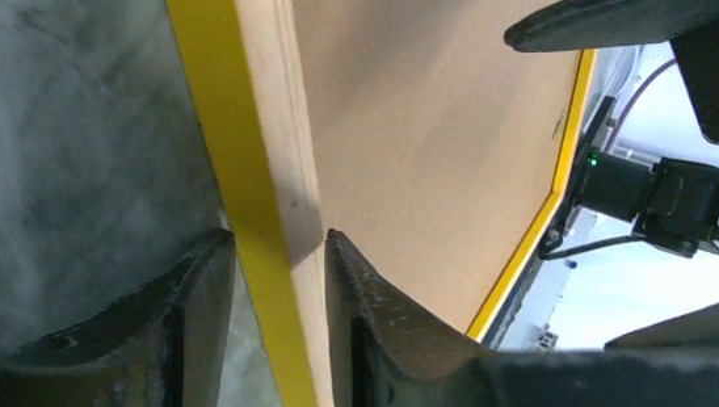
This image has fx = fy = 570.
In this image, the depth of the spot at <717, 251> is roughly 0.55 metres.
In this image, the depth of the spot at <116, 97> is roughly 0.10 metres.
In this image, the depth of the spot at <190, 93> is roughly 0.12 metres.
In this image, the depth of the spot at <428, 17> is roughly 0.20 metres.
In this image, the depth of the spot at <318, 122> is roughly 0.16 metres.
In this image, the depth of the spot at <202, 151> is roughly 0.13 metres.
